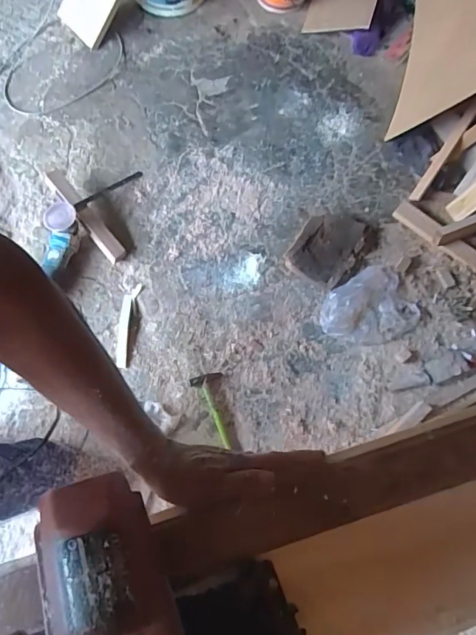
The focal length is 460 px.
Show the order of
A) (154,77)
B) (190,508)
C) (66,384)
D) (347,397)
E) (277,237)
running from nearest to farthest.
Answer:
(66,384)
(190,508)
(347,397)
(277,237)
(154,77)

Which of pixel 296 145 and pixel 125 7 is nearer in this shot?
pixel 296 145

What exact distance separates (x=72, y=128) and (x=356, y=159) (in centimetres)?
89.5

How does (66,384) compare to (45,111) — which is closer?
(66,384)

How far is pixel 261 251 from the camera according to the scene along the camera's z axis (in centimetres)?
135.3

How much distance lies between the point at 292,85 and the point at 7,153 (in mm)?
946

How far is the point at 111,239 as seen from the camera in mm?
1294

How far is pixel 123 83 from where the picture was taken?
4.986ft

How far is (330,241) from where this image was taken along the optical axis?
53.97 inches

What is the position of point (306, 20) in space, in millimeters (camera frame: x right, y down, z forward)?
(220, -1008, 1636)

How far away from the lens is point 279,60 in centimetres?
159.9

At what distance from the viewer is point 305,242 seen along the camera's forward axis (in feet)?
4.469

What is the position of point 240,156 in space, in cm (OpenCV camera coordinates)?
(-0.1, -50.0, 146.1)

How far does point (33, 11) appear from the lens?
5.166 ft

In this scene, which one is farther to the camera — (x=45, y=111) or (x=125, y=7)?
(x=125, y=7)

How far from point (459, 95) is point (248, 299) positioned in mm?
781

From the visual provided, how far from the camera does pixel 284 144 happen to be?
1.483 meters

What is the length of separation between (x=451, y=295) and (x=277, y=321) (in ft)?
1.553

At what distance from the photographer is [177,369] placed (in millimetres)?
1213

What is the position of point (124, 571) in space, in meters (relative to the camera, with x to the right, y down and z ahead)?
(-0.084, 0.185, 0.325)

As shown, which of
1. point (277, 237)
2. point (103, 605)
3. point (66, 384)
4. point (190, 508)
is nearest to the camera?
point (103, 605)

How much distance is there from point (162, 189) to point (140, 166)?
3.99 inches

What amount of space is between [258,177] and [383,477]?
1157mm
